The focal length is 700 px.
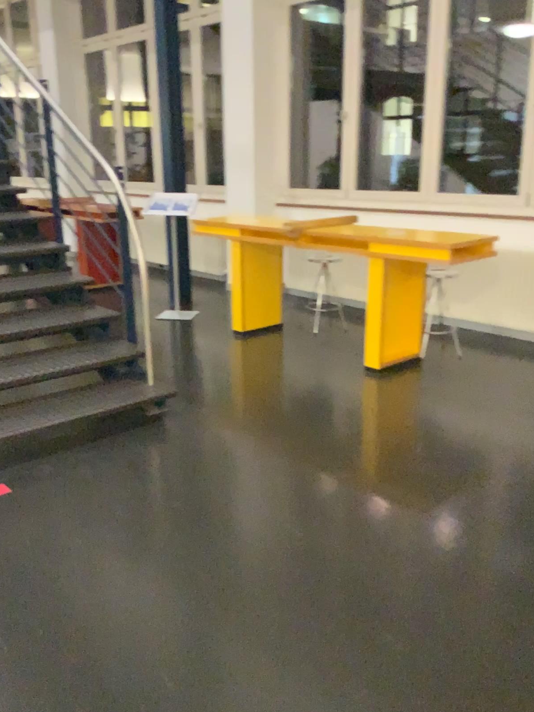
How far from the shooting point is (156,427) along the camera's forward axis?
376 centimetres

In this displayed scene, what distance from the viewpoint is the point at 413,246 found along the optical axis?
4306 mm

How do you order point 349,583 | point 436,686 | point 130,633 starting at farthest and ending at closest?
1. point 349,583
2. point 130,633
3. point 436,686

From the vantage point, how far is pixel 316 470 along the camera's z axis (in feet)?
10.6

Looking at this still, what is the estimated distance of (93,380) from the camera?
3.98m

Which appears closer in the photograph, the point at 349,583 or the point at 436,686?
the point at 436,686

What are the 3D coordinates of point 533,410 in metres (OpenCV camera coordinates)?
(1.45, 0.30, 3.88)

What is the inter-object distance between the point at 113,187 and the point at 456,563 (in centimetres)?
264

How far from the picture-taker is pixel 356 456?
3.36 m

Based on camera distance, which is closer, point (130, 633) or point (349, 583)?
point (130, 633)

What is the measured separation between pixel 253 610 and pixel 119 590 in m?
0.47

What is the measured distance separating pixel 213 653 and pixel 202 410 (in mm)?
2005

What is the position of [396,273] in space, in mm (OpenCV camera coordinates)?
(844, -537, 4630)

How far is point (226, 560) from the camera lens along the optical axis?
2.52 m

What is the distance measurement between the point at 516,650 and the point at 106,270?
3228 millimetres

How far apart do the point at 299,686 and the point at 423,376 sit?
2824mm

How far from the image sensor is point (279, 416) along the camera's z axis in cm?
384

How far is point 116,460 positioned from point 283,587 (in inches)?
51.3

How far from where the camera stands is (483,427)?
145 inches

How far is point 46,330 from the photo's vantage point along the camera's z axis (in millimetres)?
4034

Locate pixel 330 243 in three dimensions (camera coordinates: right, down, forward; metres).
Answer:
(0.42, -0.75, 4.71)

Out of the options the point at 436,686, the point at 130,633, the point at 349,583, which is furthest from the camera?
the point at 349,583
